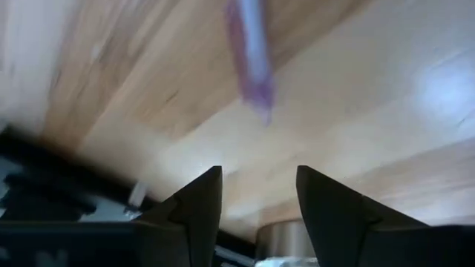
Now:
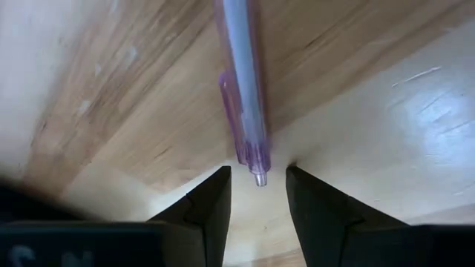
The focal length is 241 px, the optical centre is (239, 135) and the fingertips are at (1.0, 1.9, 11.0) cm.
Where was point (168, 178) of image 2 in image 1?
[178, 124]
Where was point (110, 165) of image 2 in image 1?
[123, 113]
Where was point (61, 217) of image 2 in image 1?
[79, 173]
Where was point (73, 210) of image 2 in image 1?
[89, 163]
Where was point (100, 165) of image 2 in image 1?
[113, 115]
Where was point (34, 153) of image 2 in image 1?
[51, 105]
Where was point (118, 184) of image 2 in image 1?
[131, 131]
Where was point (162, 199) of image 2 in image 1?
[174, 147]
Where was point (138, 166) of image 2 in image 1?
[149, 113]
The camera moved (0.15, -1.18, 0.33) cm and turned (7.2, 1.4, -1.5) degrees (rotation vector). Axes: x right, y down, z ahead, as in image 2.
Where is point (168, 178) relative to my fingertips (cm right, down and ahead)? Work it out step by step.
Same point in image 1: (178, 124)
Lens distortion: small
Corrected for the turn = (178, 124) rotated by (-7.2, -1.4, 1.5) degrees = (171, 153)
Parallax in y = 153 - 178 = -25 px
Pixels from centre = 153 - 135 = 18 px
Depth = (focal length * move down - pixels from centre * move ahead) / parallax = (241 * (-1.18) - 18 * 0.33) / (-25) = (-284.38 - 5.94) / (-25) = -290.32 / (-25) = 11.6 cm
Right of the camera = (x - centre x) * depth / focal length = (168 - 239) * 11.6 / 241 = -3.4 cm
Down from the camera = (y - centre y) * depth / focal length = (178 - 135) * 11.6 / 241 = 2.1 cm
From the fingertips = (right, down, depth) - fingertips = (-3.4, 2.1, 11.6) - (1.0, 1.9, 11.0) = (-4.4, 0.2, 0.6) cm
Would closing now pinch that exact spot? maybe
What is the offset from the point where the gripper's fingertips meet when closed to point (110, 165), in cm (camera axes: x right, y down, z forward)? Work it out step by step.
Same point in image 1: (123, 113)
Lens distortion: small
Corrected for the turn = (123, 113) rotated by (-7.2, -1.4, 1.5) degrees = (116, 140)
Parallax in y = 140 - 165 = -25 px
Pixels from centre = 140 - 135 = 5 px
Depth = (focal length * move down - pixels from centre * move ahead) / parallax = (241 * (-1.18) - 5 * 0.33) / (-25) = (-284.38 - 1.65) / (-25) = -286.03 / (-25) = 11.4 cm
Right of the camera = (x - centre x) * depth / focal length = (110 - 239) * 11.4 / 241 = -6.1 cm
Down from the camera = (y - centre y) * depth / focal length = (165 - 135) * 11.4 / 241 = 1.4 cm
From the fingertips = (right, down, depth) - fingertips = (-6.1, 1.4, 11.4) - (1.0, 1.9, 11.0) = (-7.1, -0.5, 0.4) cm
Would closing now pinch that exact spot? no
